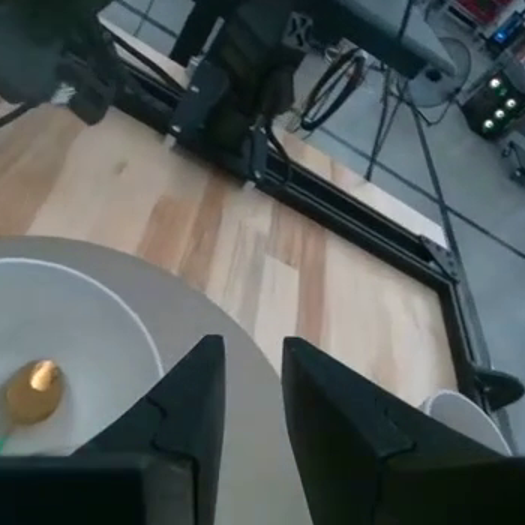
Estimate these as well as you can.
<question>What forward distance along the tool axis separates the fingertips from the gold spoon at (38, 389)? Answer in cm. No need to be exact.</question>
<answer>around 16 centimeters</answer>
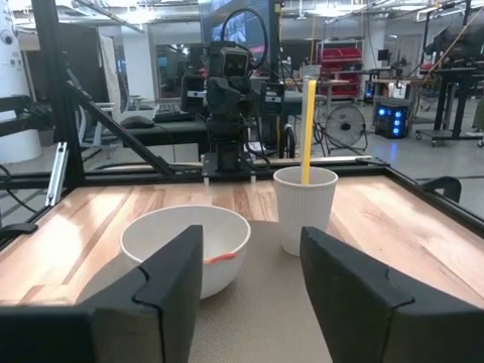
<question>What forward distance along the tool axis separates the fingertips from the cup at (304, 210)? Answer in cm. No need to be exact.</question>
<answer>around 28 centimeters</answer>
